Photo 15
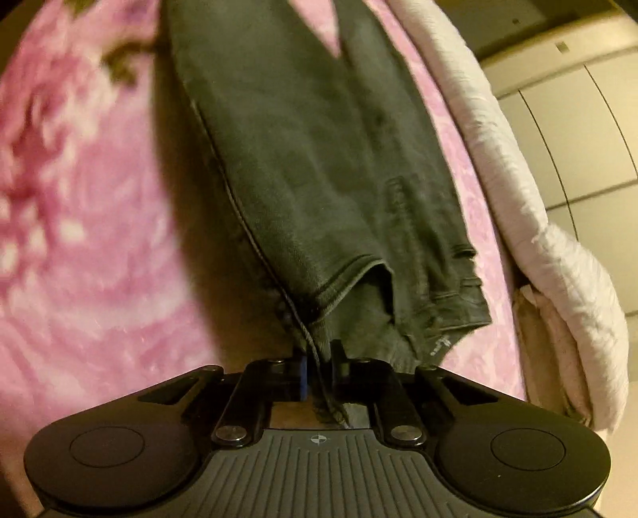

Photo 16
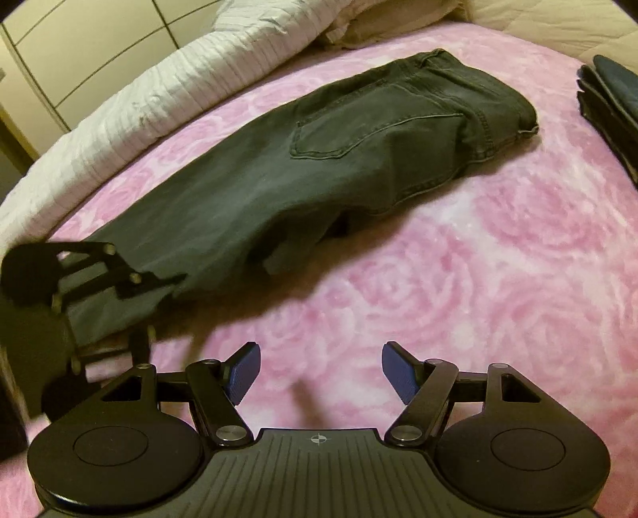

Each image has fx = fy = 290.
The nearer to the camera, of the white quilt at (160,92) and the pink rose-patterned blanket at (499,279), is the pink rose-patterned blanket.
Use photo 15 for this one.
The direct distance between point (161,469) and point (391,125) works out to 15.0 inches.
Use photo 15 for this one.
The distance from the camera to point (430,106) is 19.9 inches.
